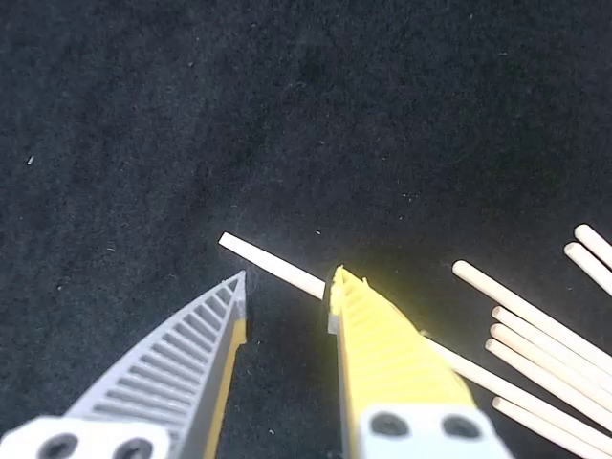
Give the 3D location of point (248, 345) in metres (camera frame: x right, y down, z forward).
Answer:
(-0.016, 0.042, 0.150)

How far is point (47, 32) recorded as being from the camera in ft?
0.487

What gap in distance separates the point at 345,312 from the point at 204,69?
95 mm

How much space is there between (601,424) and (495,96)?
0.123m

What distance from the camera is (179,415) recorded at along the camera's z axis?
77 mm

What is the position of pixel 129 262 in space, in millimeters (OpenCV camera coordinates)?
(-56, 13, 148)

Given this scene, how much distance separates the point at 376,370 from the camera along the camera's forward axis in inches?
3.66

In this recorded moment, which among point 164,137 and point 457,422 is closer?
point 457,422

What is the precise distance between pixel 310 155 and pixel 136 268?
2.79 inches

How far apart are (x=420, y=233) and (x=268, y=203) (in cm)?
5.4

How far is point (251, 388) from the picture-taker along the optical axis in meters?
0.149

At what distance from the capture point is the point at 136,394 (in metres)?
0.081

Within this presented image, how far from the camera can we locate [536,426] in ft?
0.504

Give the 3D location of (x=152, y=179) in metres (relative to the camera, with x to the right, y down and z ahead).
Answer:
(-0.049, -0.015, 0.149)

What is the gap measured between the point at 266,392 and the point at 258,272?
1.62 inches

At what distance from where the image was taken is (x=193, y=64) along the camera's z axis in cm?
15.0

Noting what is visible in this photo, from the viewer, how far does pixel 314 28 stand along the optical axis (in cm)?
15.2

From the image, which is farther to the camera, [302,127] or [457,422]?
[302,127]

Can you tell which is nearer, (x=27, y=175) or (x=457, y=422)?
(x=457, y=422)

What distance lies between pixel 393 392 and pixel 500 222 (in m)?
0.093

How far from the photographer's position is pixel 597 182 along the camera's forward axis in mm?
155
